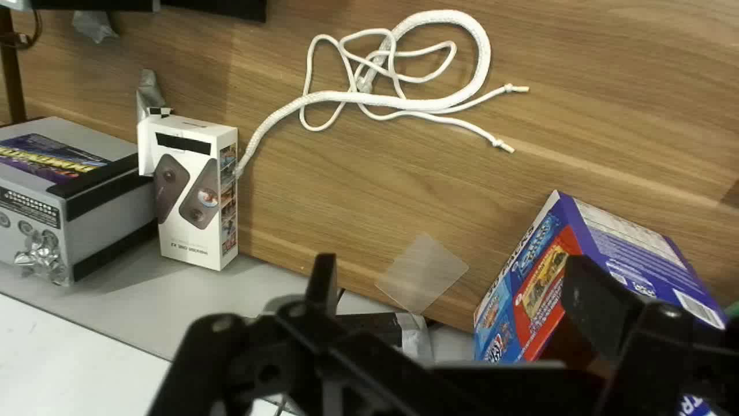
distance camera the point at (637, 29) It's about 47 cm away.
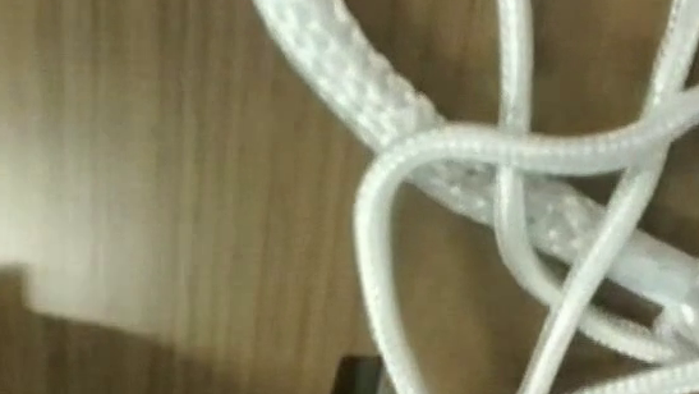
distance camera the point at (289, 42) It's about 17 cm away.
